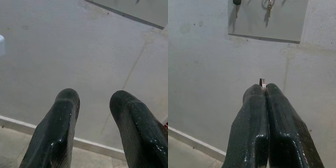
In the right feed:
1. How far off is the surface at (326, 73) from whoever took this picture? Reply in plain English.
50.1 centimetres.
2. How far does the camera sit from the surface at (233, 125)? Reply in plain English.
Close to 6.5 centimetres.
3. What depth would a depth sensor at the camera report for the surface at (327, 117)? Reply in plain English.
I'd estimate 55.9 centimetres.
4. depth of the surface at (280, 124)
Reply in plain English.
Looks like 6.1 centimetres.
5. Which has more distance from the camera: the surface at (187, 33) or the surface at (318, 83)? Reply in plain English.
The surface at (187, 33) sits farther back.
